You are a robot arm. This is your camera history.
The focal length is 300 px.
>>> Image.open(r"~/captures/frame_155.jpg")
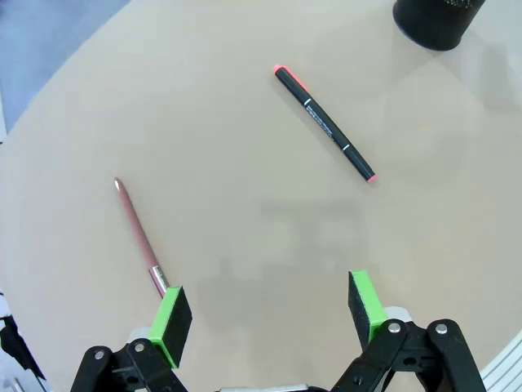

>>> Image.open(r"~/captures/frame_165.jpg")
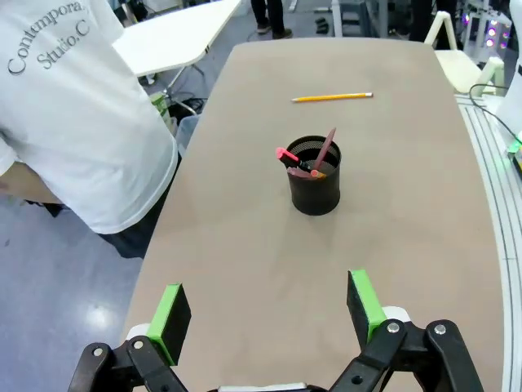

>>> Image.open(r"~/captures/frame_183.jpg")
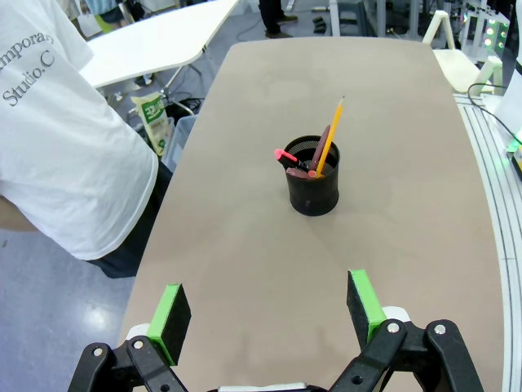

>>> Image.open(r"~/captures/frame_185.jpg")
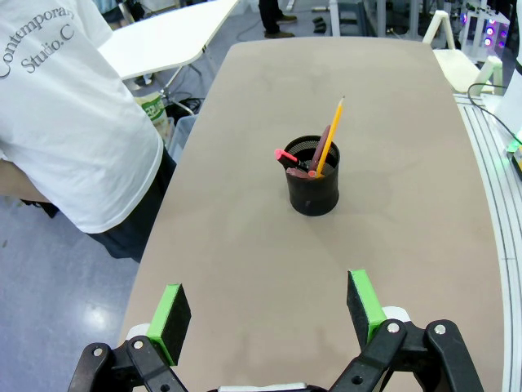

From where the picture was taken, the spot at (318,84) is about 25 inches away.
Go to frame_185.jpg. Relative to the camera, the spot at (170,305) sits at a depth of 5 inches.
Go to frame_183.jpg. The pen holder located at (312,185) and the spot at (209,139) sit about 12 inches from each other.
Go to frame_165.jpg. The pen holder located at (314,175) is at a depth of 16 inches.
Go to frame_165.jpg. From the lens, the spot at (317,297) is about 16 inches away.
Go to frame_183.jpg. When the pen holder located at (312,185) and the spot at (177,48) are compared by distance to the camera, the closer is the pen holder located at (312,185).
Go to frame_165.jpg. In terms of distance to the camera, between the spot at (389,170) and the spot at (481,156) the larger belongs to the spot at (481,156).
